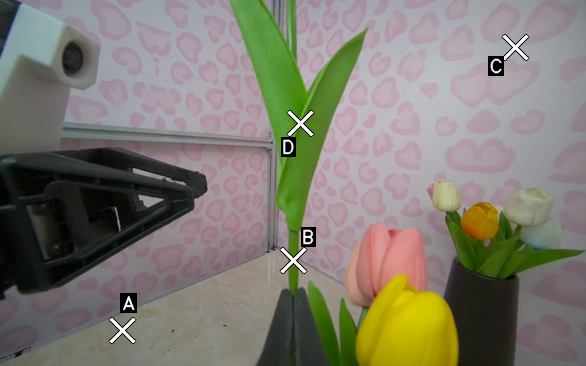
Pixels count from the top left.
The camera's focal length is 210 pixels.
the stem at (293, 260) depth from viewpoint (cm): 9
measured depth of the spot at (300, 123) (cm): 9
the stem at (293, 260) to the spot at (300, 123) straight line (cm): 6
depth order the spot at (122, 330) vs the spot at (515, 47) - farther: spot at (122, 330)
